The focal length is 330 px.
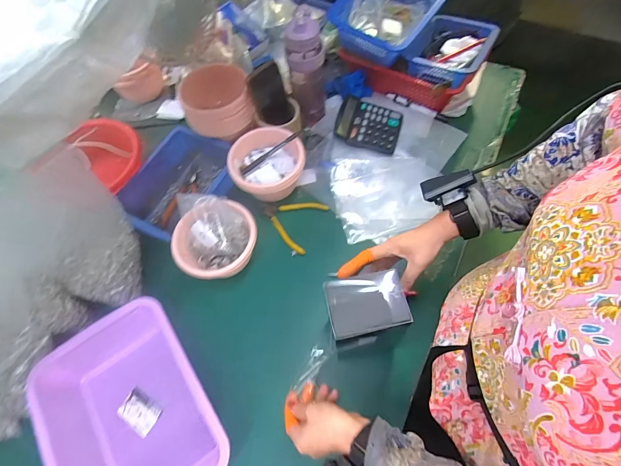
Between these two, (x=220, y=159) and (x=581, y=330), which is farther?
(x=220, y=159)

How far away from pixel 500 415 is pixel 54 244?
2.387 ft

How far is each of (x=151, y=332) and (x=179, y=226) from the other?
0.652ft

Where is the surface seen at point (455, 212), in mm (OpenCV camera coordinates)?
(200, -28, 451)

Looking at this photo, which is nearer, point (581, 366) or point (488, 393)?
point (581, 366)

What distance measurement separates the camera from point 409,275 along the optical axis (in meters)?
0.455

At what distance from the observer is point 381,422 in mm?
390

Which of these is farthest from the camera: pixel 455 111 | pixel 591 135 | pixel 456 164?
pixel 455 111

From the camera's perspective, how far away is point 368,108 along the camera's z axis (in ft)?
2.564

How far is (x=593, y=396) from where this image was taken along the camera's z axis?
18.4 cm

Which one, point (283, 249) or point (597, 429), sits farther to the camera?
point (283, 249)

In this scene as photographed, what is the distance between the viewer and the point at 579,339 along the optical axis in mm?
202

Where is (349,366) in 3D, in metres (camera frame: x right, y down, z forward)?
(0.071, 0.244, 0.597)

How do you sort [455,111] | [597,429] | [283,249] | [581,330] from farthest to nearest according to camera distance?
[455,111]
[283,249]
[581,330]
[597,429]

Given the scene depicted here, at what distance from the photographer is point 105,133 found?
731 mm

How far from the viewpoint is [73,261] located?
61.5 cm

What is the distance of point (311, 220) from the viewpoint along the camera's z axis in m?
0.690

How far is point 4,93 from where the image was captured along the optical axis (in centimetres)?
20.5

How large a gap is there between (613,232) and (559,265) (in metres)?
0.037

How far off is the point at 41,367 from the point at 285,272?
0.428m

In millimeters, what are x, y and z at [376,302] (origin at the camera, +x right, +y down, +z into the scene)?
(86, 90, 421)

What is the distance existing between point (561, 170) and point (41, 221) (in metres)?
0.801

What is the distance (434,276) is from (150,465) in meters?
0.565
